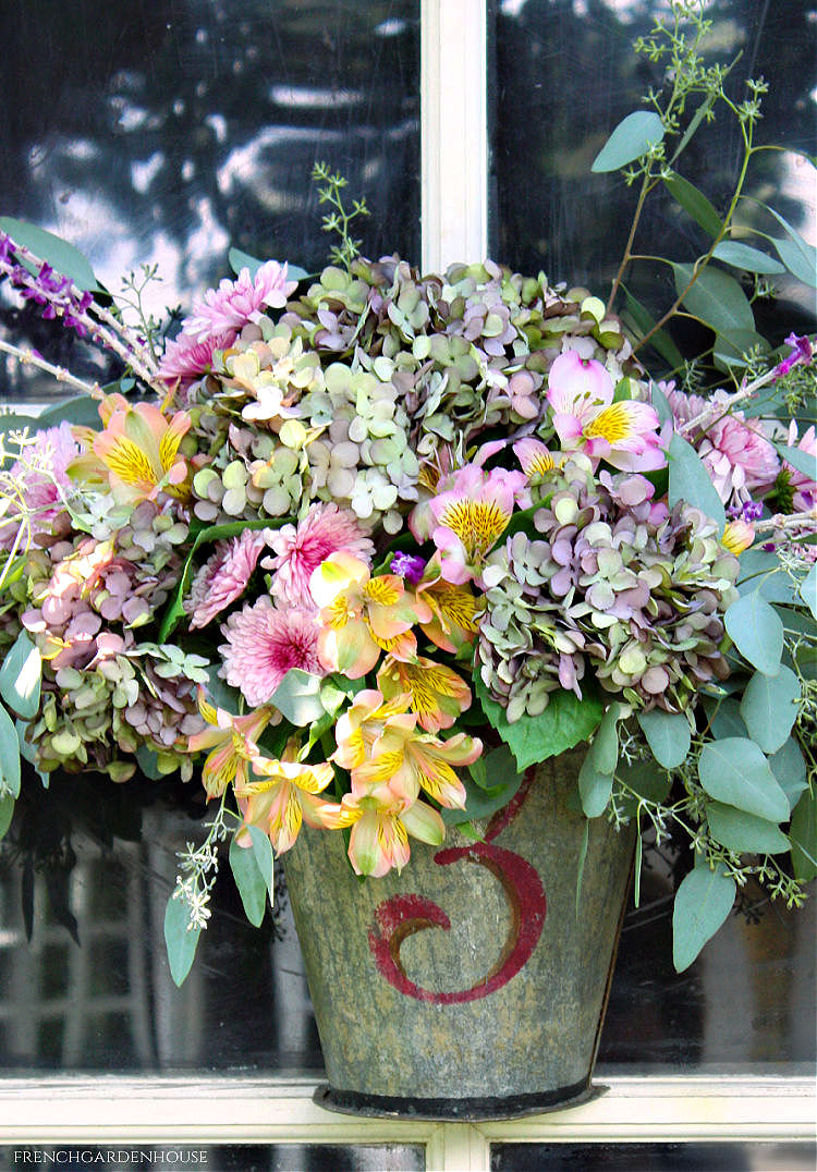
Check the length of the pink alstroemeria flower seen at 601,416. (in cm) Number only.
7.2
width of the metal bucket? (in cm) Number only.
19.7
Give your best guess for how wide the peach alstroemeria flower seen at 363,615 is. (in cm) Number only.
5.8
Length of the bucket base (longest side)? (in cm) Number only.
15.2
What's the distance to the metal bucket from the camera position? (in cm) Number only.
93.3
